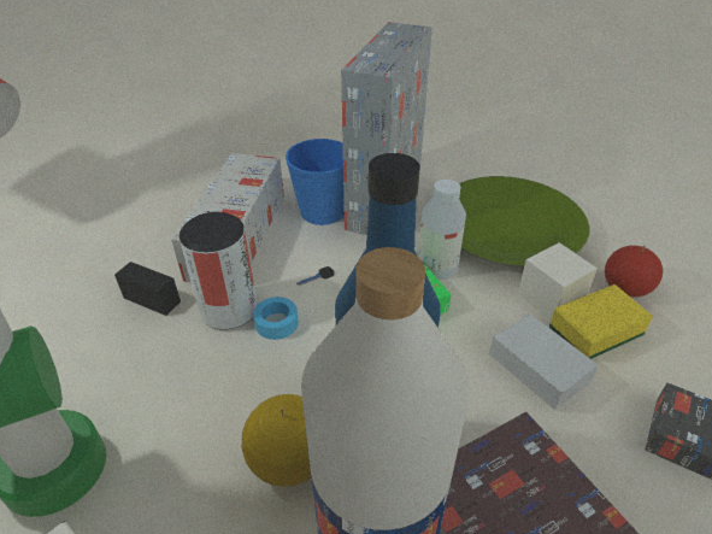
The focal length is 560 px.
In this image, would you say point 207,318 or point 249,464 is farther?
point 207,318

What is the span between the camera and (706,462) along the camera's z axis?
1.587 ft

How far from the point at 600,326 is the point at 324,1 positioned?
51.13 inches

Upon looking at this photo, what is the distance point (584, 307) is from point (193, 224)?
1.419 ft

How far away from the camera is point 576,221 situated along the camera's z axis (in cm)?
75.8

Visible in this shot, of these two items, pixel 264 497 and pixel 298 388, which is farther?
pixel 298 388

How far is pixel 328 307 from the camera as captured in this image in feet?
2.161

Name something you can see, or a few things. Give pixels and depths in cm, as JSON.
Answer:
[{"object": "sponge", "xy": [600, 321], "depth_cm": 59.7}, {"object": "plate", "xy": [518, 218], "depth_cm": 78.4}, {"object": "bottle", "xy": [383, 420], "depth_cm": 25.4}, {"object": "box", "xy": [542, 361], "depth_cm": 55.9}]

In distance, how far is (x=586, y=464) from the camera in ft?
1.657

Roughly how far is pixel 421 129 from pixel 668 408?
48.4cm

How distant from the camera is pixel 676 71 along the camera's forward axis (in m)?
1.188

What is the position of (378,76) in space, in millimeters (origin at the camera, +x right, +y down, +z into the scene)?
(25, -209, 613)

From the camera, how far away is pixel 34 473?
0.459 metres

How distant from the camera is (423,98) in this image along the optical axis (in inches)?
30.55

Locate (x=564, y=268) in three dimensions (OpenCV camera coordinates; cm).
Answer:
(23.6, 0.1, 62.6)

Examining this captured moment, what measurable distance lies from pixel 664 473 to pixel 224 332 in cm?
46.3

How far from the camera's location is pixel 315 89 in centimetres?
112.0
